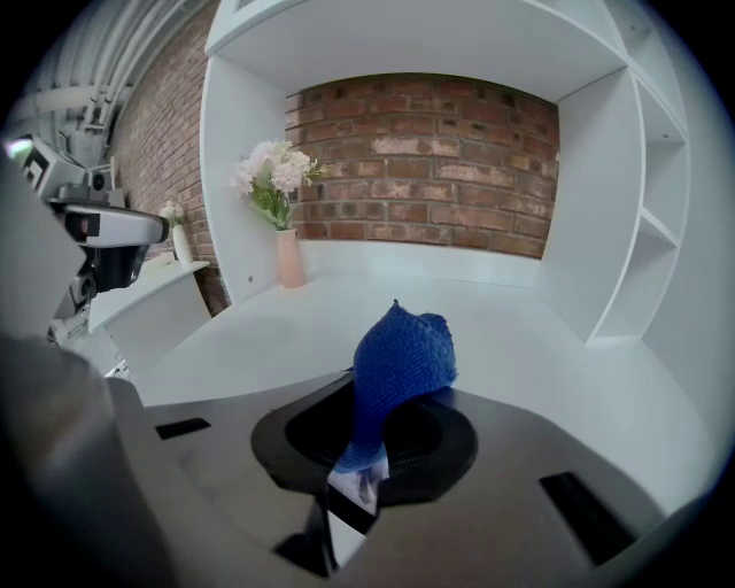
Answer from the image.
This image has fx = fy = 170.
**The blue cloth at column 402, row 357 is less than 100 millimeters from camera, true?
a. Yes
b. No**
a. Yes

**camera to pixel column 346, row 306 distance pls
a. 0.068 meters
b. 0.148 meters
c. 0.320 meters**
c. 0.320 meters

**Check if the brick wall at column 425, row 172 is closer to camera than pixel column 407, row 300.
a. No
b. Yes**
a. No

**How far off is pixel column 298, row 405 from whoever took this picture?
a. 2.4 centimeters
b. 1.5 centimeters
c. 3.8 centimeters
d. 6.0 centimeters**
d. 6.0 centimeters

